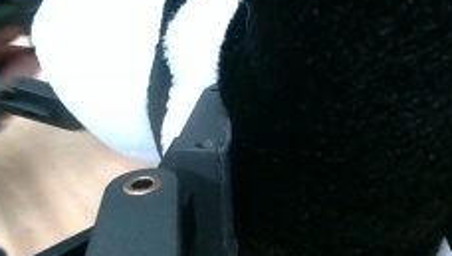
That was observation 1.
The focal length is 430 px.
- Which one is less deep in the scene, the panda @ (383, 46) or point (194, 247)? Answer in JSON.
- {"value": "panda @ (383, 46)"}
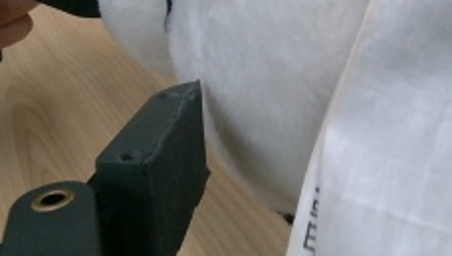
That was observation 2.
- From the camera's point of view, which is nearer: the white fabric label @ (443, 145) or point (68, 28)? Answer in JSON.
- {"value": "white fabric label @ (443, 145)"}
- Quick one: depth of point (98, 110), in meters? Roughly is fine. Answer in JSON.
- {"value_m": 0.34}
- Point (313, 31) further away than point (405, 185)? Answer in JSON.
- {"value": true}
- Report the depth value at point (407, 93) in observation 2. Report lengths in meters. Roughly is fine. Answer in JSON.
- {"value_m": 0.06}
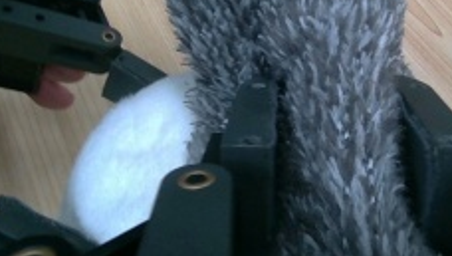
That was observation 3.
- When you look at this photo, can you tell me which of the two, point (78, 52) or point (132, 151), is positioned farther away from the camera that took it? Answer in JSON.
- {"value": "point (78, 52)"}
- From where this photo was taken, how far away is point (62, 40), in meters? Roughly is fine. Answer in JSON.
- {"value_m": 0.16}
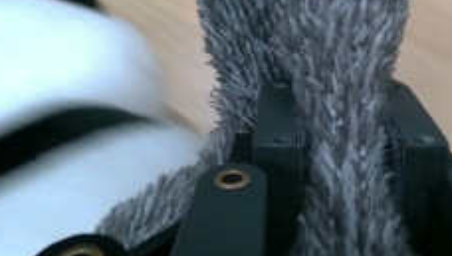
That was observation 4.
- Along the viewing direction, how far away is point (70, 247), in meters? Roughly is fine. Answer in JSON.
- {"value_m": 0.07}
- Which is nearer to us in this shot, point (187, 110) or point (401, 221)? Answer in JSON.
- {"value": "point (401, 221)"}
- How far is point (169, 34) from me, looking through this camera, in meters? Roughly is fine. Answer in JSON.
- {"value_m": 0.30}
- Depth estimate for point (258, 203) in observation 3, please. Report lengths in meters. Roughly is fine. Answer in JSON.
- {"value_m": 0.07}
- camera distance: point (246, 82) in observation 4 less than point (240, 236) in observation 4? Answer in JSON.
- {"value": false}
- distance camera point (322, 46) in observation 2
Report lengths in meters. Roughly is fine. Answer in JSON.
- {"value_m": 0.09}
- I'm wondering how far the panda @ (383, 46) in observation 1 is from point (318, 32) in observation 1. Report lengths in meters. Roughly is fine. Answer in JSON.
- {"value_m": 0.01}
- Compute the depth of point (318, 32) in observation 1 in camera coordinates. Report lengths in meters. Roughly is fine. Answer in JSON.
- {"value_m": 0.06}
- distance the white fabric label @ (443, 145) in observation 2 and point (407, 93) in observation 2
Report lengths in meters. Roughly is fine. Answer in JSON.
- {"value_m": 0.01}
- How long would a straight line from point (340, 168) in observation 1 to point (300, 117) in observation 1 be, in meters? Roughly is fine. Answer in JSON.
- {"value_m": 0.01}
